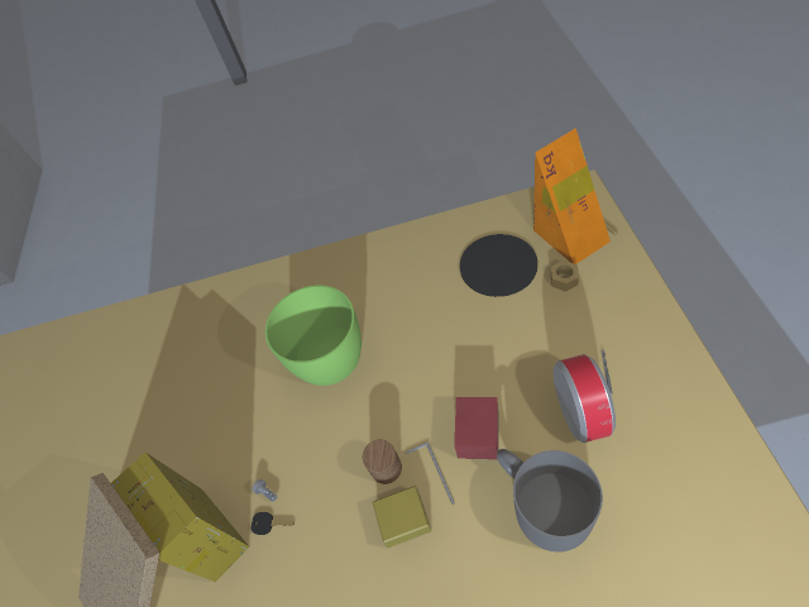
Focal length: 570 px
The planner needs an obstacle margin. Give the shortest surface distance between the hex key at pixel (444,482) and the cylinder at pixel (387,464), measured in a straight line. 0.010 m.
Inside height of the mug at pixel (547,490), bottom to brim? 0.059 m.
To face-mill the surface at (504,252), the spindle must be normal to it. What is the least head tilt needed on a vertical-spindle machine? 0°.
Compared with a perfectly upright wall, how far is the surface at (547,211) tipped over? 1°.
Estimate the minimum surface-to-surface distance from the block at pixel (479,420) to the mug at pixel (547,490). 0.005 m.
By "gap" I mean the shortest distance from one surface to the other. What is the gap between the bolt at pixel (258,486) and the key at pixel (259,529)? 0.012 m.
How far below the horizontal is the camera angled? 54°.
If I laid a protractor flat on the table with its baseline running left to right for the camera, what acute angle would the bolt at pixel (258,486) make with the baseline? 35°.
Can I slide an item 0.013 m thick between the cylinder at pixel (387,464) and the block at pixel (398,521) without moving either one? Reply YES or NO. YES.
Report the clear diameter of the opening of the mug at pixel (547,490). 0.075 m.
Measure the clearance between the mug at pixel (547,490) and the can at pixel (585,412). 0.028 m.
